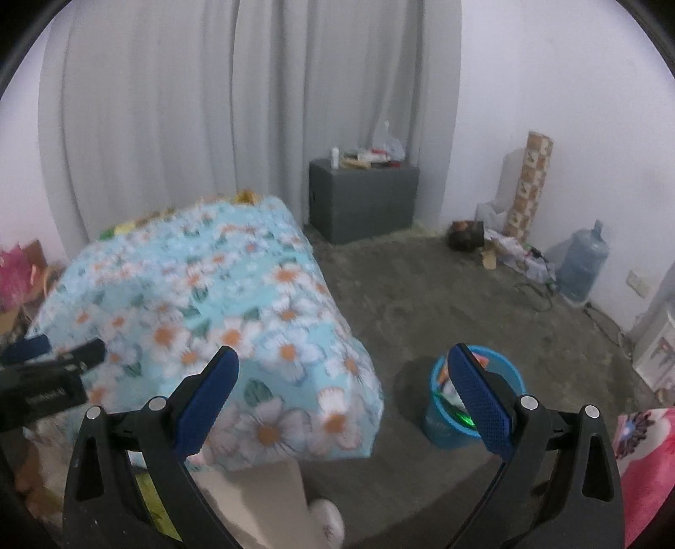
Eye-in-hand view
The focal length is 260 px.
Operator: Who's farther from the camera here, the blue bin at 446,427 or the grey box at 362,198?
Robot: The grey box.
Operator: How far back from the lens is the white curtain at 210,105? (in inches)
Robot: 33.4 in.
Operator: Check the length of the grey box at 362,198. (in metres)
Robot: 0.571 m.
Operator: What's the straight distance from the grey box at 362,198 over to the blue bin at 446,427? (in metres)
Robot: 1.042 m.
